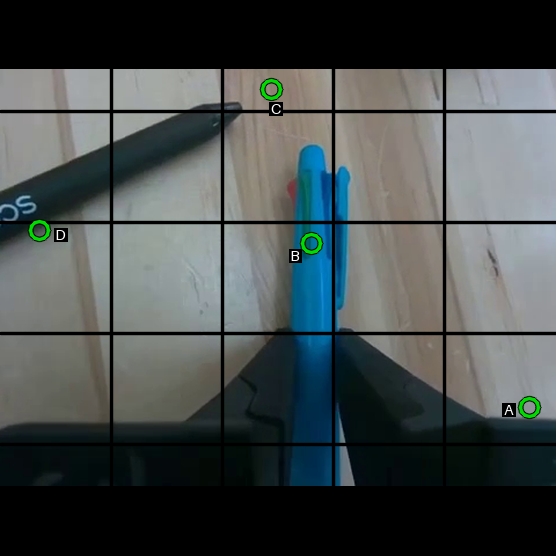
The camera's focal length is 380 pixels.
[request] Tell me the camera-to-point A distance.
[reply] 14.6 cm
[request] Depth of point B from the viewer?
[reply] 10.7 cm
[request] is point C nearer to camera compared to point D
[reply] no
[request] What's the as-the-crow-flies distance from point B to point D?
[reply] 7.0 cm
